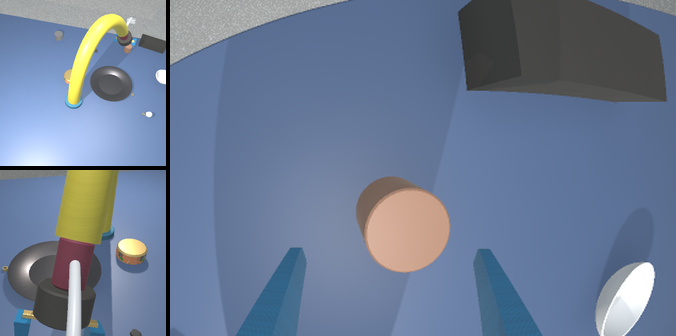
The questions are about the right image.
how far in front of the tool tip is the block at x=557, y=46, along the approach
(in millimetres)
That'd be 61 millimetres.

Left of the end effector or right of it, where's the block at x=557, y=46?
Looks like right.

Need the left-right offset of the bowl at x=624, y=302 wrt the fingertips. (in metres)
I'd say 0.282 metres right.

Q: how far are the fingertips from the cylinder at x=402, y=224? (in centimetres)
That's about 1.6 centimetres.

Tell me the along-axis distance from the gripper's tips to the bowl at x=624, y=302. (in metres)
Around 0.033 metres forward.

